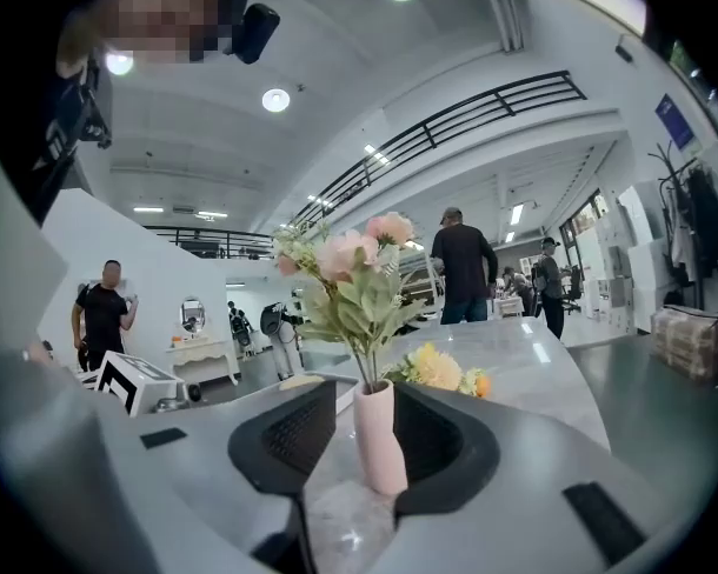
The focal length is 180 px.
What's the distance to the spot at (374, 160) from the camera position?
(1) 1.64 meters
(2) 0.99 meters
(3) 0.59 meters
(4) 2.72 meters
4
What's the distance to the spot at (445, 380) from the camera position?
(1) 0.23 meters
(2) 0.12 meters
1
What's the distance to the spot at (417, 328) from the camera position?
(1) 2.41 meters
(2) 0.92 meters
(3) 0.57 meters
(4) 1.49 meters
1
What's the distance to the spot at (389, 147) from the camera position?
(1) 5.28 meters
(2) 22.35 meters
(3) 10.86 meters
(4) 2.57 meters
4
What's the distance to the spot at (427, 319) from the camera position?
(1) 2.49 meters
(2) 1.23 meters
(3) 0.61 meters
1
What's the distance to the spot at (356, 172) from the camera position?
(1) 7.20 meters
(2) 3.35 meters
2
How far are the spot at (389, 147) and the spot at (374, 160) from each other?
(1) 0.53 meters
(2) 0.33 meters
2
